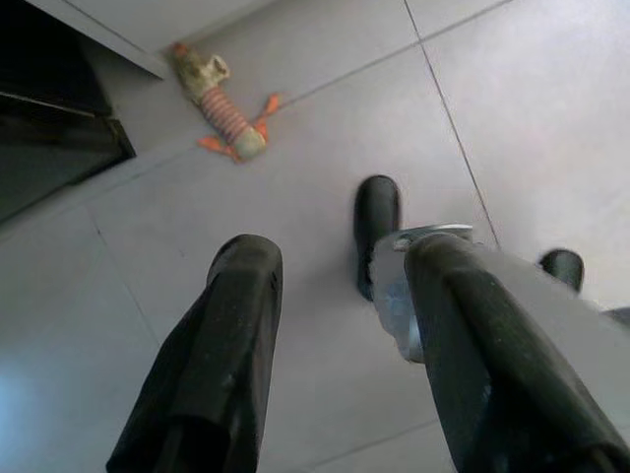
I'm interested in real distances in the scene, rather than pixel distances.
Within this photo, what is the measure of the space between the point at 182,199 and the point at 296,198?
0.585 ft

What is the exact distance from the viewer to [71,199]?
63.1 cm

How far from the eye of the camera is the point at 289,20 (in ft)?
1.892

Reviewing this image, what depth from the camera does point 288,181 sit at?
0.611 meters

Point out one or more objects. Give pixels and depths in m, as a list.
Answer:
- small orange-striped toy [221,109]: 0.568 m

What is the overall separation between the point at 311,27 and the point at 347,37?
0.055 metres

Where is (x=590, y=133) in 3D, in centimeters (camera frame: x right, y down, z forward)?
(40.4, -15.2, 59.1)

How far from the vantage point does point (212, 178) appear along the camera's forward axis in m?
0.615

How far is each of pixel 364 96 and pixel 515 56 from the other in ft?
0.737

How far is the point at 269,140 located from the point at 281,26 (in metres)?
0.164

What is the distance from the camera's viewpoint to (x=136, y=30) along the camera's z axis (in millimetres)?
434

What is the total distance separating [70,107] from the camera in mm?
496

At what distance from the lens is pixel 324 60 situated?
1.912 feet

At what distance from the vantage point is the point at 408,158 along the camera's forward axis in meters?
0.601

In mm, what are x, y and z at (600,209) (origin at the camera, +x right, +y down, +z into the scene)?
(432, -40, 607)
